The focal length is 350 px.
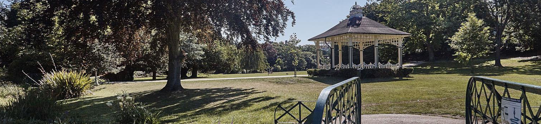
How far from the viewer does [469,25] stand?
1034 inches

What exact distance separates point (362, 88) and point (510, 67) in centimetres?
1954

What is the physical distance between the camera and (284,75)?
2753 cm

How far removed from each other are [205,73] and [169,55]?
2120cm

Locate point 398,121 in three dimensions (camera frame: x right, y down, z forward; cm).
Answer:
(241, 111, 675)

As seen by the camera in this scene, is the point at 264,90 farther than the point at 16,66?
No

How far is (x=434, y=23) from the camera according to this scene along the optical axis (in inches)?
1248

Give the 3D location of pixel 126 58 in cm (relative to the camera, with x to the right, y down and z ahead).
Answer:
(-717, -18, 1750)

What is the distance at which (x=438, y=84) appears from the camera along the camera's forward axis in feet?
48.0

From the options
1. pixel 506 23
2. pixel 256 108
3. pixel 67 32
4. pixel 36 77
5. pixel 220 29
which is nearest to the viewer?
pixel 256 108

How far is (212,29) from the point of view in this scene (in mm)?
14388

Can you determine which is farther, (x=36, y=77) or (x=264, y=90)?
(x=36, y=77)

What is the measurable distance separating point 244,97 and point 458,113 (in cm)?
650

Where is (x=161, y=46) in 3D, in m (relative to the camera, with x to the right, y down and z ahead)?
(-4.93, -0.67, 15.85)

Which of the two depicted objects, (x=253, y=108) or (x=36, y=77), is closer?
(x=253, y=108)

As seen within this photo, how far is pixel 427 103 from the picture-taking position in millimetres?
9095

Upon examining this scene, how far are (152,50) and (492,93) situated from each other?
20519mm

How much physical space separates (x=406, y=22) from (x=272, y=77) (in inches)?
594

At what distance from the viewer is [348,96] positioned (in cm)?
348

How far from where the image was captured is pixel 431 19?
3153 centimetres

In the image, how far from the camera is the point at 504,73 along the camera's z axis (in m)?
23.2

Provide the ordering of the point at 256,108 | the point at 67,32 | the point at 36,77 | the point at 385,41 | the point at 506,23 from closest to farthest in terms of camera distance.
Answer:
the point at 256,108 → the point at 67,32 → the point at 36,77 → the point at 385,41 → the point at 506,23

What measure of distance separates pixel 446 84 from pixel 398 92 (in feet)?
12.2
